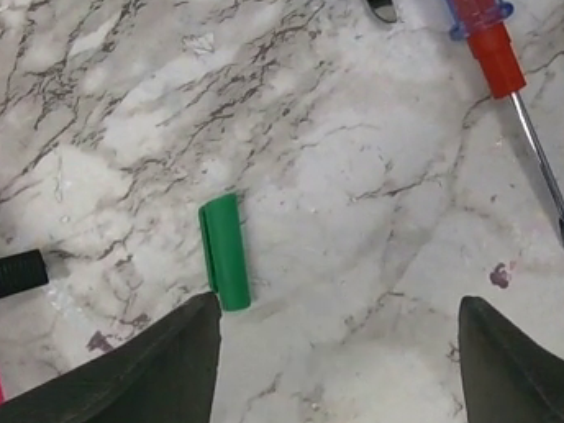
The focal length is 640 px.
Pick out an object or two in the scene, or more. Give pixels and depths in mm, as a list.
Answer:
- green marker cap (222, 251): 233 mm
- red-and-blue screwdriver (491, 25): 212 mm

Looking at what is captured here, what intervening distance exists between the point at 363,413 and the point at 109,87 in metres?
0.153

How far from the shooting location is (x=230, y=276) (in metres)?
0.233

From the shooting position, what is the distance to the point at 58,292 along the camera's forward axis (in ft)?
0.806

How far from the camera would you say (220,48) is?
23.8 cm

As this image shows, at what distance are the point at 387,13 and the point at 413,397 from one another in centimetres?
14.4

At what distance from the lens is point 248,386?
0.245 m

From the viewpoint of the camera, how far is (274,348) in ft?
0.801

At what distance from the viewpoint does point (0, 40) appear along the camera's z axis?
0.241 m

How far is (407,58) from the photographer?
235 mm

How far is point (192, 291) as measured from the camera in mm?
244

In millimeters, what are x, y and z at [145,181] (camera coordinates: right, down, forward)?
(-49, -11, 242)

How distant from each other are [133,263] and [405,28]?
13.2 cm

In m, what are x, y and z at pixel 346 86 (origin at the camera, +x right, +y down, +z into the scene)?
(0.024, -0.046, 0.237)

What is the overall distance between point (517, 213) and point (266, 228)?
0.095 m
